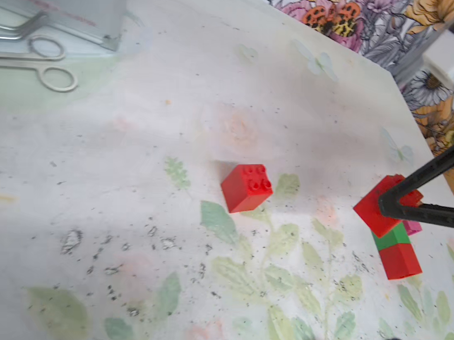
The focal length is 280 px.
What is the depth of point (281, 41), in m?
0.512
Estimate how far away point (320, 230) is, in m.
0.346
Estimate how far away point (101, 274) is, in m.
0.202
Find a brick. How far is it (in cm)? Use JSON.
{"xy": [246, 185], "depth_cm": 26.0}
